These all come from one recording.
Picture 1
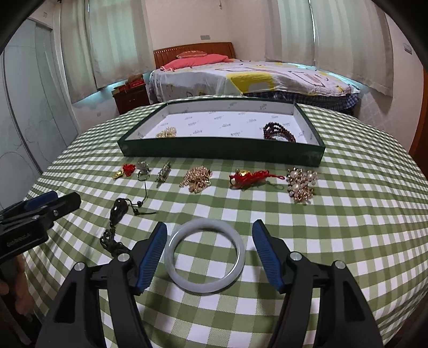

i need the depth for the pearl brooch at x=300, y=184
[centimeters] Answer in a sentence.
The pearl brooch at x=300, y=184 sits about 16.3 cm away.
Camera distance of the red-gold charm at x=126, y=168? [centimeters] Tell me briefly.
23.5 cm.
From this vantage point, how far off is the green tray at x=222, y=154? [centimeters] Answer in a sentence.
The green tray at x=222, y=154 sits about 22.6 cm away.
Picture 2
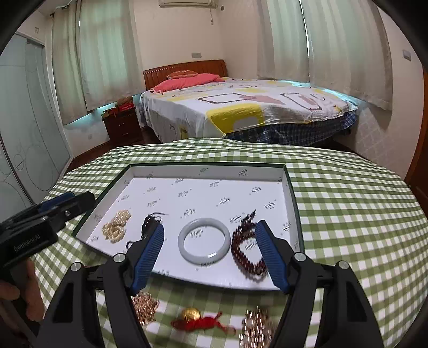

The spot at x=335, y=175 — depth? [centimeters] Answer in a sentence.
It's roughly 27.8 cm from the lens.
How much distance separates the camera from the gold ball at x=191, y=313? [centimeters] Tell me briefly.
Roughly 13.2 cm from the viewpoint.
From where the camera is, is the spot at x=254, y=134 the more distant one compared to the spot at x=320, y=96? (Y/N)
N
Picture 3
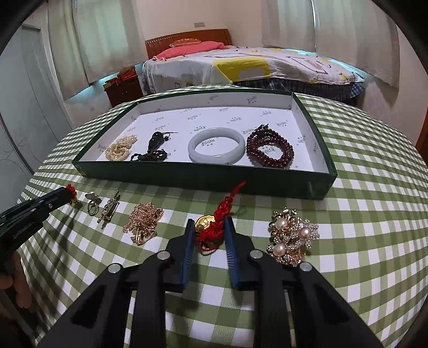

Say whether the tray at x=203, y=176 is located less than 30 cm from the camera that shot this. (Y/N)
Y
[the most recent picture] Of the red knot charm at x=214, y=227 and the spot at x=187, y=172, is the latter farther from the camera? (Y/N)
Y
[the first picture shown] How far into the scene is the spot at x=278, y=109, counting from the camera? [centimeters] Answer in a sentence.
It's roughly 33.6 cm from the lens.
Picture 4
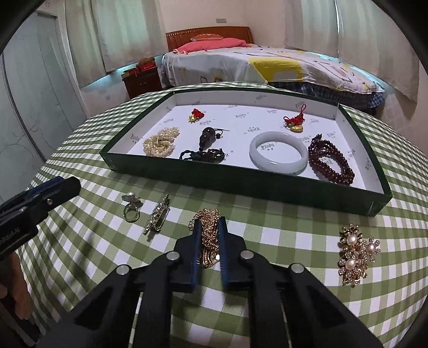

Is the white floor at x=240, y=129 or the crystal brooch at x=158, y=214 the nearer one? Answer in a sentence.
The crystal brooch is the nearer one.
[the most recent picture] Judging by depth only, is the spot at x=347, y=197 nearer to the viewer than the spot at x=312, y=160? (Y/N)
Y
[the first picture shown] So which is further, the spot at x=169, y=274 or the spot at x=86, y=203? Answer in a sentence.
It would be the spot at x=86, y=203.
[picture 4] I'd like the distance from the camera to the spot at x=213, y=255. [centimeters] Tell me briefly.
10.9 cm from the camera.
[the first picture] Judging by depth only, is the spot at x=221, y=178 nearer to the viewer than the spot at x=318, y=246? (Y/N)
N
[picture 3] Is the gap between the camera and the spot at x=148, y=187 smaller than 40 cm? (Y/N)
Y
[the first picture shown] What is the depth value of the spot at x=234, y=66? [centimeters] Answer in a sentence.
It's about 90.9 cm away.
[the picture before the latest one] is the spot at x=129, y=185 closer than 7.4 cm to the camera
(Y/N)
N
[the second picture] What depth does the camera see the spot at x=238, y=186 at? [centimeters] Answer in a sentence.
It's 29.0 cm away.
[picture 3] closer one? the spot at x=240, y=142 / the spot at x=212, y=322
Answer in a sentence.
The spot at x=212, y=322 is in front.
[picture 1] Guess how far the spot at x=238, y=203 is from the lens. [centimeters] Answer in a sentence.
It's 17.2 cm away.
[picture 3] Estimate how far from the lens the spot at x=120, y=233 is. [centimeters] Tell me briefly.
Roughly 13.8 cm from the viewpoint.
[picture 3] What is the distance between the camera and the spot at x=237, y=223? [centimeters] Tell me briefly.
Estimated at 13.1 cm.
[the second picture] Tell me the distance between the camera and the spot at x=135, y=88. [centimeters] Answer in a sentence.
It's 185.8 cm away.
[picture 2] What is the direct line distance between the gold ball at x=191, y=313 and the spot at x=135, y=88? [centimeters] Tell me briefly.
Best guess: 248.9 cm.
